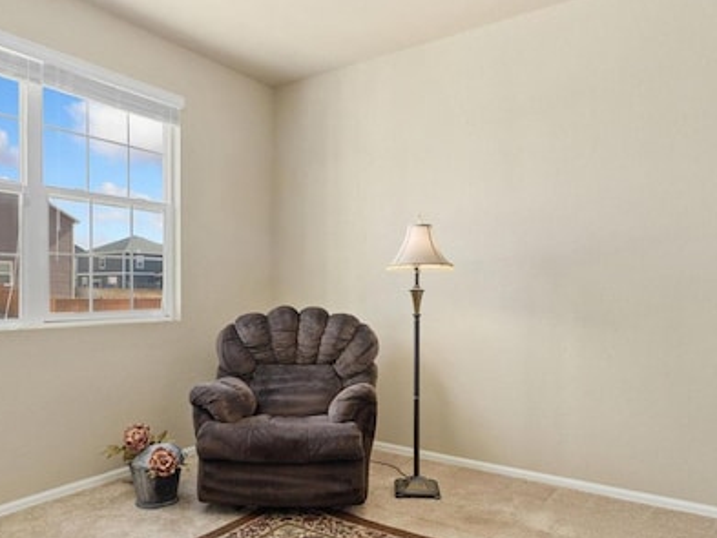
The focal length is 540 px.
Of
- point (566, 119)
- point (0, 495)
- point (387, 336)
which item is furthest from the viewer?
point (387, 336)

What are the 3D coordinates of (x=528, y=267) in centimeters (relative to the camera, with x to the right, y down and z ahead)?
(98, 0, 322)

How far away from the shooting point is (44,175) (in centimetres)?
290

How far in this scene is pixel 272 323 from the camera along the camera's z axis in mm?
3380

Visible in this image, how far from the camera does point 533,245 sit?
3.21 meters

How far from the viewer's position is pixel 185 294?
357 centimetres

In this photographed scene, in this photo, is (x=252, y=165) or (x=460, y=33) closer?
(x=460, y=33)

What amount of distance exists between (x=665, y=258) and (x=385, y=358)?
5.79ft

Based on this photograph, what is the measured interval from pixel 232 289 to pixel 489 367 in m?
1.88

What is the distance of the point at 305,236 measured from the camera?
4125 millimetres

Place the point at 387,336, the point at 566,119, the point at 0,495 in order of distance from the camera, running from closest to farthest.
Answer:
1. the point at 0,495
2. the point at 566,119
3. the point at 387,336

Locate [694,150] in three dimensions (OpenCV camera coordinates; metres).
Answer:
(1.63, -0.56, 2.79)

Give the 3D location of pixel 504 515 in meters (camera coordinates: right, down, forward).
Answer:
(0.72, 1.22, 2.62)

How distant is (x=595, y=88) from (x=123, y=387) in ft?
10.4

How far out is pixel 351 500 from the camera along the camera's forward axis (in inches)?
100

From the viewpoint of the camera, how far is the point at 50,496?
8.88 feet

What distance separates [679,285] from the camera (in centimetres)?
278

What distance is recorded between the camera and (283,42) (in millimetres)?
3593

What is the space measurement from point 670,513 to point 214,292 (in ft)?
9.80

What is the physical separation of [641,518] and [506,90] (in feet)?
7.97

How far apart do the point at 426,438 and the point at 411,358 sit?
21.0 inches

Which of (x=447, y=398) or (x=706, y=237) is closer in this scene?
(x=706, y=237)
